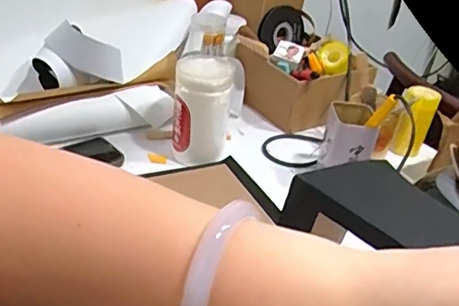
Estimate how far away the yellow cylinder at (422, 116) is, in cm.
83.0
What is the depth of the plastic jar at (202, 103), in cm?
75.8
